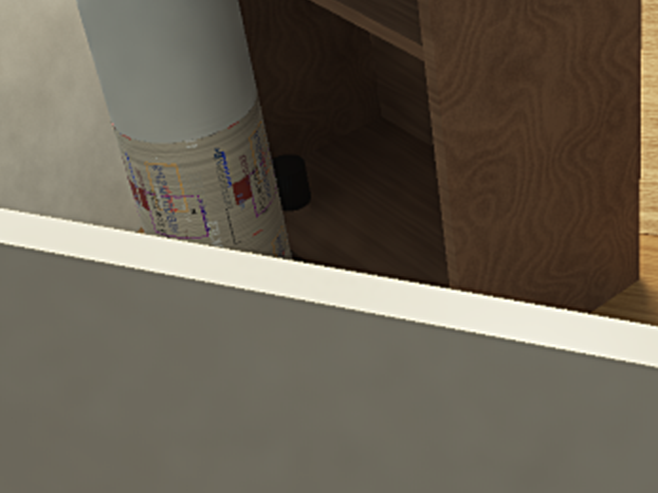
Between the bottle at column 175, row 69 and the spot at pixel column 146, row 239, the more distant from the lens is the bottle at column 175, row 69.
Taking depth into account, the bottle at column 175, row 69 and the spot at pixel column 146, row 239 are 21.9 cm apart.
The spot at pixel column 503, row 48 appears at a camera distance of 65.7 cm.
The depth at the spot at pixel column 351, row 249 is 89.1 cm.
